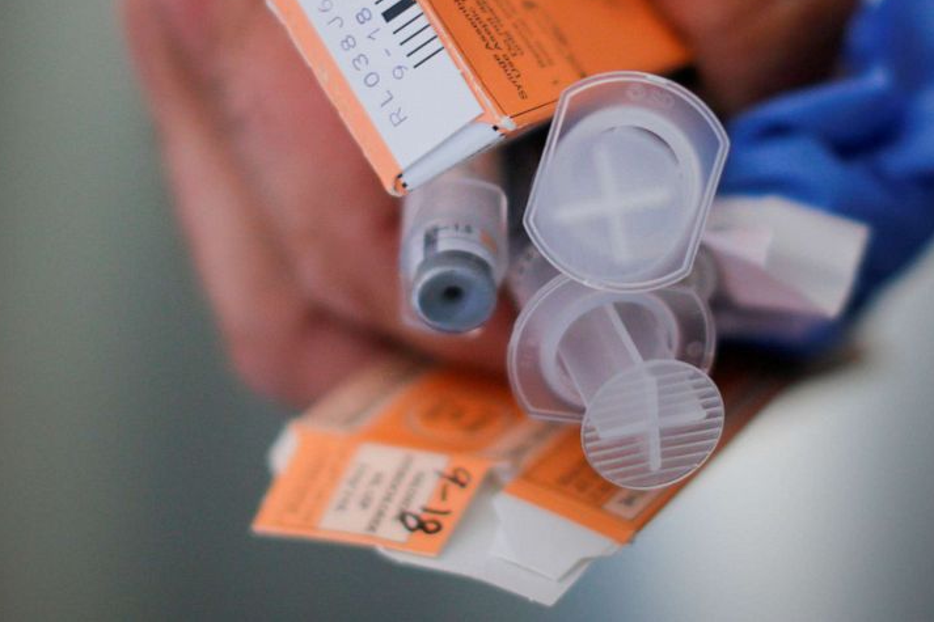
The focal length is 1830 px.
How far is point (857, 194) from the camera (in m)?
0.285
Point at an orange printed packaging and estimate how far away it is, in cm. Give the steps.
Position in the image: (461, 478)
Edges: (273, 470), (725, 443)
Size in pixels = sqrt((725 - 273)^2 + (470 - 443)^2) = 453 px
Real size: about 6.4 cm
Distance = focal length * real size / size in pixels = 1830 * 6.4 / 453 = 25.9 cm
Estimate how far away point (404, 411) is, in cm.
28.1
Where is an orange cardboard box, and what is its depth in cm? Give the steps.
Position in the image: (459, 22)
Edges: (290, 34), (651, 7)
Size in pixels = sqrt((651 - 290)^2 + (34 - 7)^2) = 362 px
Real size: about 4.5 cm
Distance = focal length * real size / size in pixels = 1830 * 4.5 / 362 = 22.7 cm
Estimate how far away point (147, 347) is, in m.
0.403
